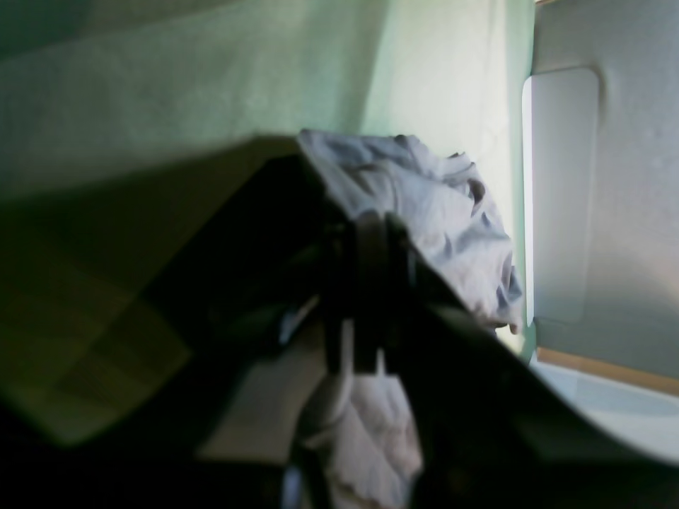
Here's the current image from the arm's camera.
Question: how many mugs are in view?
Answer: There are no mugs in view.

Question: Do you think the spot @ column 662, row 198 or point column 118, row 143 is closer to the camera?
Answer: point column 118, row 143

Question: What is the Euclidean distance between the table @ column 182, row 107 and the spot @ column 662, row 198? (in inches)
Answer: 29.8

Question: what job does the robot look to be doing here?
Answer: handling or folding cloth

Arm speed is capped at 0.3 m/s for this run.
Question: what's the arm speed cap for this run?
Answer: 0.3 m/s

Question: how far is point column 629, row 94 from point column 118, row 143 in real life
(in inches)
Answer: 27.8

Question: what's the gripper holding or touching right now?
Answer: It seems to be touching a piece of grey fabric.

